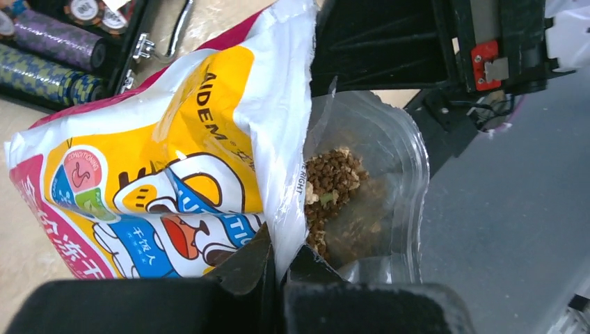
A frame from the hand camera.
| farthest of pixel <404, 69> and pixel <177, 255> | pixel <177, 255> |
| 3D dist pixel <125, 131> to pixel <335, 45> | 129 millimeters |
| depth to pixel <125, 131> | 174 millimeters |
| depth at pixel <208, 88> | 123 millimeters |
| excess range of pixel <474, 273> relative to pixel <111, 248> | 311 millimeters |
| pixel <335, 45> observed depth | 133 millimeters |
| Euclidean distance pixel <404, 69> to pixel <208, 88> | 85 millimeters |
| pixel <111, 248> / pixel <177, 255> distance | 57 millimeters |
